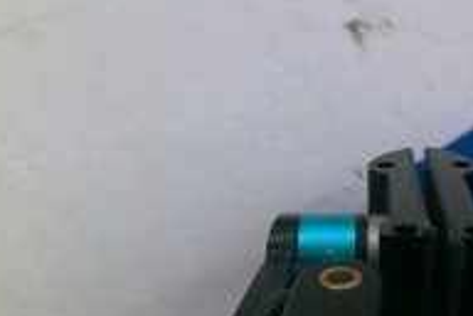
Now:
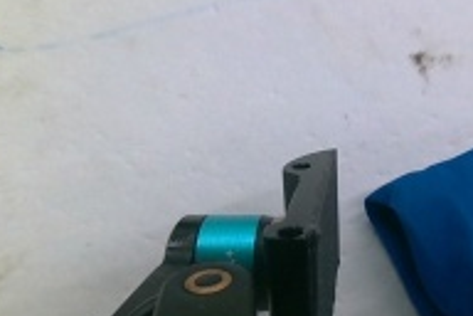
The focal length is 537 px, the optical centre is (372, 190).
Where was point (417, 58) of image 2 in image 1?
[352, 26]
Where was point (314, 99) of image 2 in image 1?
[236, 81]
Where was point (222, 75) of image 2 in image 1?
[133, 63]
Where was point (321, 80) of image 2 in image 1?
[244, 59]
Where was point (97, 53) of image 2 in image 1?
out of view
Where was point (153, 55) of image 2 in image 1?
[56, 49]
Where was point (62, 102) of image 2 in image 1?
out of view
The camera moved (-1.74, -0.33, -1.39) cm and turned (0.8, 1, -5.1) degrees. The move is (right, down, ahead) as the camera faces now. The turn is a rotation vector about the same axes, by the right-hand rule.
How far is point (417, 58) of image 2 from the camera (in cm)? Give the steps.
In image 1: (352, 26)
Lens distortion: small
With the camera's turn undone = (352, 26) rotated by (-0.8, -1, 5.1) degrees = (357, 33)
Shift in x = 357 − 417 = -60 px
Pixels from centre = 357 − 372 = -15 px
Depth = (focal length × move right − pixels from centre × move ahead) / shift = (537 × (-1.74) − (-15) × (-1.39)) / (-60) = (-934.38 − 20.85) / (-60) = -955.23 / (-60) = 15.9 cm
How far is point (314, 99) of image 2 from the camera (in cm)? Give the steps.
In image 1: (236, 81)
Lens distortion: small
With the camera's turn undone = (236, 81) rotated by (-0.8, -1, 5.1) degrees = (236, 76)
Shift in x = 236 − 314 = -78 px
Pixels from centre = 236 − 372 = -136 px
Depth = (focal length × move right − pixels from centre × move ahead) / shift = (537 × (-1.74) − (-136) × (-1.39)) / (-78) = (-934.38 − 189.04) / (-78) = -1123.42 / (-78) = 14.4 cm
